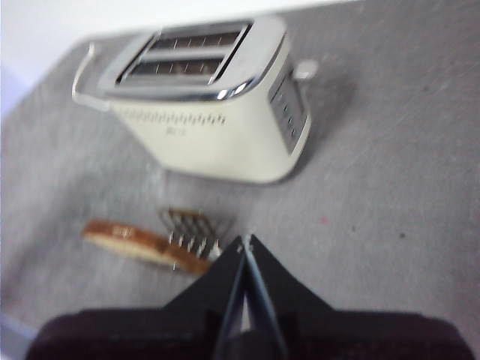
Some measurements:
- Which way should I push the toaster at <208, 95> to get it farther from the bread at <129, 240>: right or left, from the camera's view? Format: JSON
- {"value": "right"}
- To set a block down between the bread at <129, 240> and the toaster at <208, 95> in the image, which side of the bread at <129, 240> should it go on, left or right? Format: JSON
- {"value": "right"}
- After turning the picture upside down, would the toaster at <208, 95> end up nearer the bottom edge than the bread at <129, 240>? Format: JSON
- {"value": "yes"}
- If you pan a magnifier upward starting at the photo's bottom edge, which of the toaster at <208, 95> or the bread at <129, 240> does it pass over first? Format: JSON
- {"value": "the bread"}
